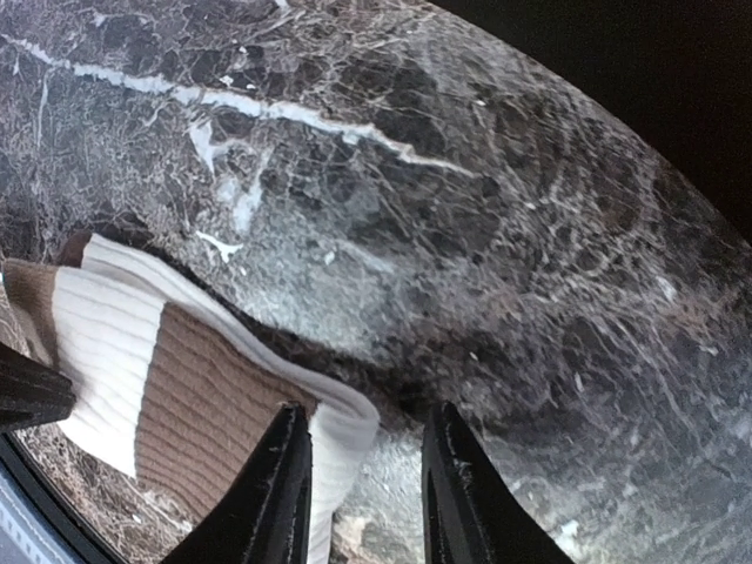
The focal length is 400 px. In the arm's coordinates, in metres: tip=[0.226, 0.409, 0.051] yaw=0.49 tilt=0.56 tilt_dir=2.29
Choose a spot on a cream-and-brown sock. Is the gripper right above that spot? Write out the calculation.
Cream-and-brown sock: pixel (179, 390)
Spot straight below the gripper: (388, 375)
Gap right in the picture ~ -0.067 m
Gap up in the picture ~ -0.007 m
Picture right, in the arm's axes = (cos(yaw), sin(yaw)) = (cos(0.49), sin(0.49)) = (0.882, 0.471)
Picture up, in the arm's axes = (-sin(yaw), cos(yaw)) = (-0.471, 0.882)
Move = gap right * picture right + gap up * picture up = -0.067 * (0.882, 0.471) + (-0.007) * (-0.471, 0.882) = (-0.056, -0.038) m
Goal = tip + move = (0.226, 0.409) + (-0.056, -0.038) = (0.170, 0.371) m
Distance to move = sqrt((-0.056)**2 + (-0.038)**2) = 0.068 m
Lined up (within 0.02 m)? 0.068 >= 0.02, so no
